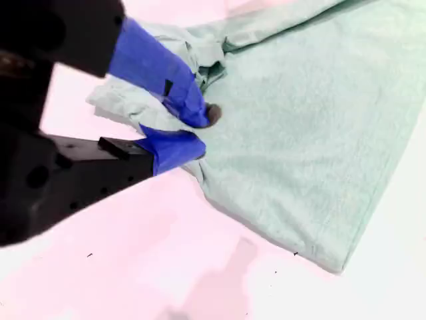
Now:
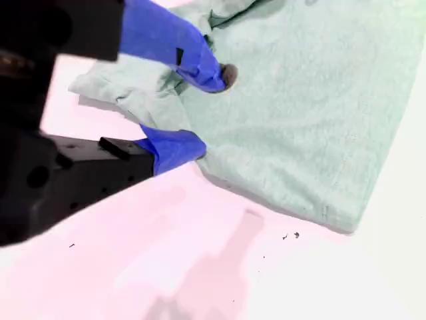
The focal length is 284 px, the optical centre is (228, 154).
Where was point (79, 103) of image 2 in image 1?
[95, 114]
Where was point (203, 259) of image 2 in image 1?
[210, 272]
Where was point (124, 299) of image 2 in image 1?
[136, 306]
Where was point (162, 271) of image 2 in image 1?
[171, 281]
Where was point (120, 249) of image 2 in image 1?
[132, 258]
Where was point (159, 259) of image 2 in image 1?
[169, 270]
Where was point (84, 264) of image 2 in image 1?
[99, 271]
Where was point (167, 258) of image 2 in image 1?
[176, 270]
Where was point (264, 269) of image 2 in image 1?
[268, 286]
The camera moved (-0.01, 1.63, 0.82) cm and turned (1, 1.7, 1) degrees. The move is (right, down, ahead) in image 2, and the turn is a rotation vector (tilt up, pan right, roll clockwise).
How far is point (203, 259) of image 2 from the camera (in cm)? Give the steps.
In image 1: (210, 272)
Lens distortion: too large to triangulate
Estimated depth ≈ 16.7 cm
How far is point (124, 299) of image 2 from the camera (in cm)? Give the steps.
In image 1: (136, 306)
Lens distortion: too large to triangulate
Estimated depth ≈ 17.9 cm
